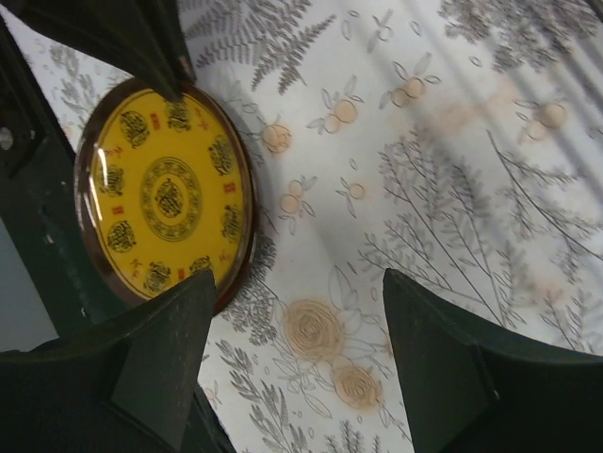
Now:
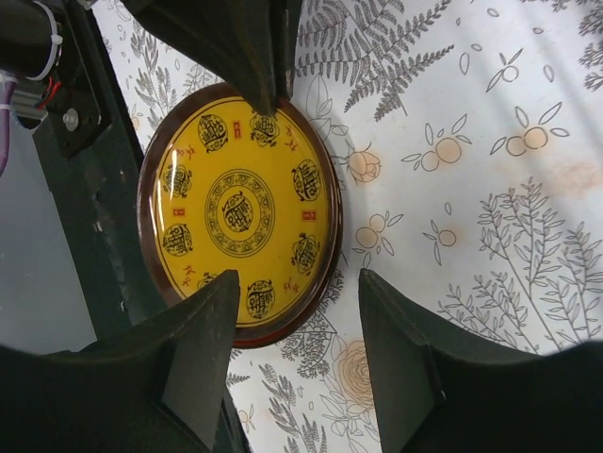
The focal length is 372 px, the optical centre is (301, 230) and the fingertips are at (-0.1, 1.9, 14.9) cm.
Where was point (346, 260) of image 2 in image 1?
[274, 227]
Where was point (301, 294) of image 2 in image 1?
[233, 261]
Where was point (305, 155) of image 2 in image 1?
[216, 131]
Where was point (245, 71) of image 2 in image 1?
[137, 60]
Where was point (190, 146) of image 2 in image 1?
[117, 145]
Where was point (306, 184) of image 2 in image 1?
[222, 158]
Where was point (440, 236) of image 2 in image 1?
[350, 191]
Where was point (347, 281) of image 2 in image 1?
[278, 247]
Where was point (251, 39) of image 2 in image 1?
[124, 27]
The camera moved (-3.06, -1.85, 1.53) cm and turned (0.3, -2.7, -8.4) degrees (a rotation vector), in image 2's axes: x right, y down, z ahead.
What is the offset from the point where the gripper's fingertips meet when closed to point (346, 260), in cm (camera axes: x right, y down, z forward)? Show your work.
In image 1: (274, 227)
Lens distortion: small
Without the rotation = (274, 227) rotated by (-0.3, 2.7, 8.4) degrees = (292, 226)
Shift in x = 292 - 346 = -54 px
Pixels from centre = 292 - 301 = -9 px
Depth = (focal length · move right - pixels from centre · move ahead) / shift = (372 · (-3.06) - (-9) · 1.53) / (-54) = (-1138.32 - (-13.77)) / (-54) = -1124.55 / (-54) = 20.8 cm
Right of the camera = (x - centre x) · depth / focal length = (346 - 301) · 20.8 / 372 = 2.5 cm
Down from the camera = (y - centre y) · depth / focal length = (260 - 230) · 20.8 / 372 = 1.7 cm
Offset = (right, down, depth) - fingertips = (2.5, 1.7, 20.8) - (-0.1, 1.9, 14.9) = (2.6, -0.2, 5.9) cm
Between the fingers? no
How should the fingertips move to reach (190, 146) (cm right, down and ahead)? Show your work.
In image 1: (117, 145)
Lens distortion: small
Without the rotation = (117, 145) rotated by (-0.3, 2.7, 8.4) degrees = (152, 125)
Shift in x = 152 - 190 = -38 px
Pixels from centre = 152 - 301 = -149 px
Depth = (focal length · move right - pixels from centre · move ahead) / shift = (372 · (-3.06) - (-149) · 1.53) / (-38) = (-1138.32 - (-227.97)) / (-38) = -910.35 / (-38) = 24.0 cm
Right of the camera = (x - centre x) · depth / focal length = (190 - 301) · 24.0 / 372 = -7.2 cm
Down from the camera = (y - centre y) · depth / focal length = (146 - 230) · 24.0 / 372 = -5.4 cm
Offset = (right, down, depth) - fingertips = (-7.2, -5.4, 24.0) - (-0.1, 1.9, 14.9) = (-7.1, -7.3, 9.1) cm
Between the fingers? no
